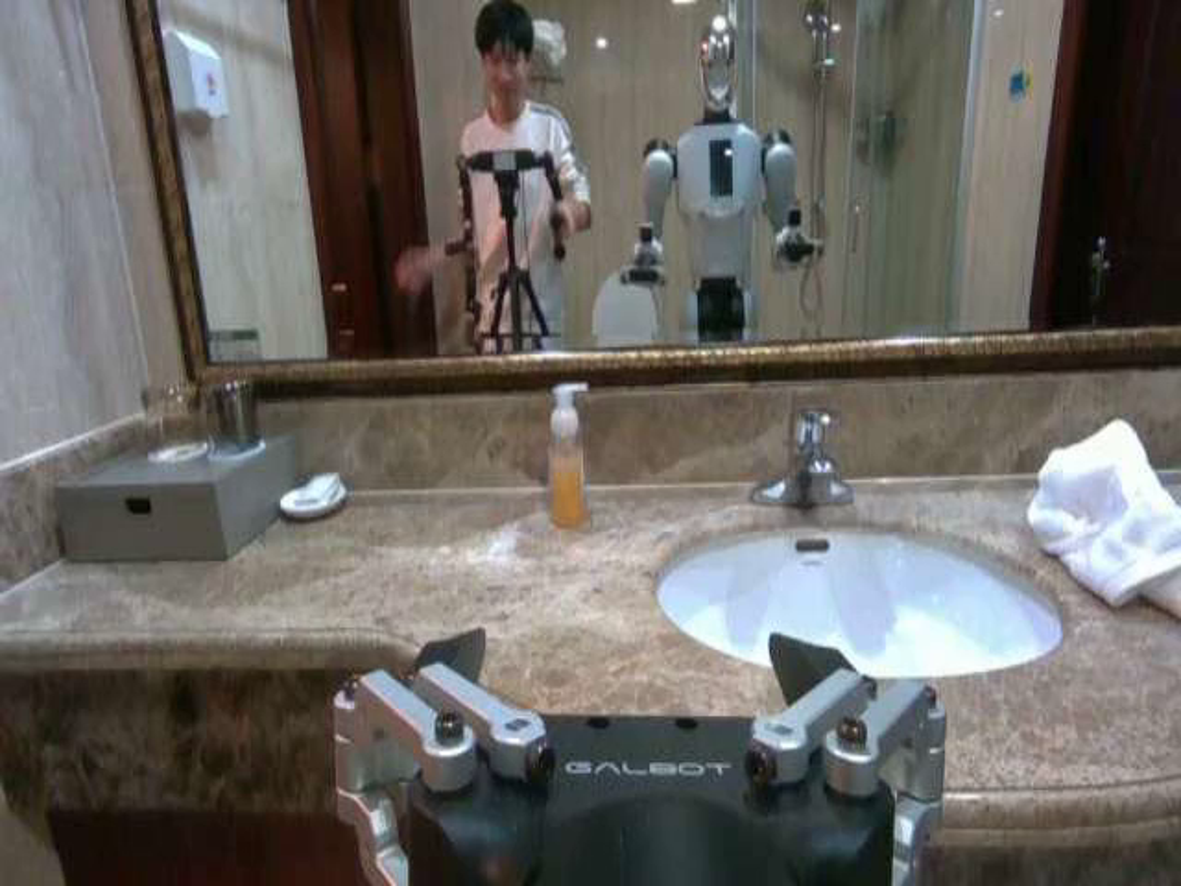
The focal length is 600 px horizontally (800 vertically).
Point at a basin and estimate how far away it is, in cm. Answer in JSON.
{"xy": [858, 604], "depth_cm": 68.7}
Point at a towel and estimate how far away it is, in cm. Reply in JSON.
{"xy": [1113, 510], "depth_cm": 65.8}
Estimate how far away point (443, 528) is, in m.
0.857
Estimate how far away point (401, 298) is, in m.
2.056
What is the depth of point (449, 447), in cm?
96.8
